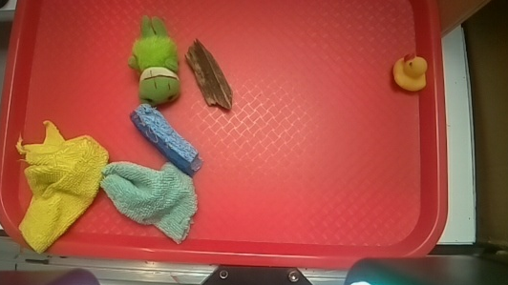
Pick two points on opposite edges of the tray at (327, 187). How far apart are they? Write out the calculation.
Real span ≈ 40.5 cm
Opposite edges: (3, 96), (444, 112)
Span in pixels = √((444 - 3)² + (112 - 96)²) = 441 px
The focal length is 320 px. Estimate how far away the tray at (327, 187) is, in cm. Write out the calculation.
Distance = focal length · real span / span in pixels = 320 · 40.5 / 441 = 29.4 cm
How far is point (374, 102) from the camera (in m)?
0.287
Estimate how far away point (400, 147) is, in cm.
28.4
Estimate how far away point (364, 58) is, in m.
0.291
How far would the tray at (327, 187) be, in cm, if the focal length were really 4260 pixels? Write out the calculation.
Distance = focal length · real span / span in pixels = 4260 · 40.5 / 441 = 391.2 cm
